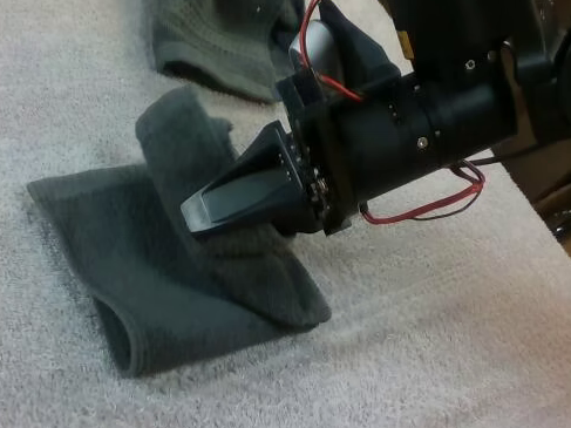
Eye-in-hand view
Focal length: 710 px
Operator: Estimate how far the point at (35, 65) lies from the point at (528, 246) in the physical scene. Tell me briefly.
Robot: Estimated: 0.443 metres.
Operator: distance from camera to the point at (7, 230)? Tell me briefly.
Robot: Depth: 0.424 metres.
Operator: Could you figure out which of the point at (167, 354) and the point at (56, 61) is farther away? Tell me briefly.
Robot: The point at (56, 61), by depth.
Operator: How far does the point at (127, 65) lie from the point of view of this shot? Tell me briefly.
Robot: Close to 0.551 metres.
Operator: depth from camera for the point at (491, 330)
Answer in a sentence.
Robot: That's 0.570 metres.
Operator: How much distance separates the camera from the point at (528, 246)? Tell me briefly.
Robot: Close to 0.655 metres.
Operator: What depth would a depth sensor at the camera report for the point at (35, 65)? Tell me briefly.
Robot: Maybe 0.510 metres.
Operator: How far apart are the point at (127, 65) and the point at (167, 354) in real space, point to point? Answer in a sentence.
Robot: They're about 0.246 metres apart.
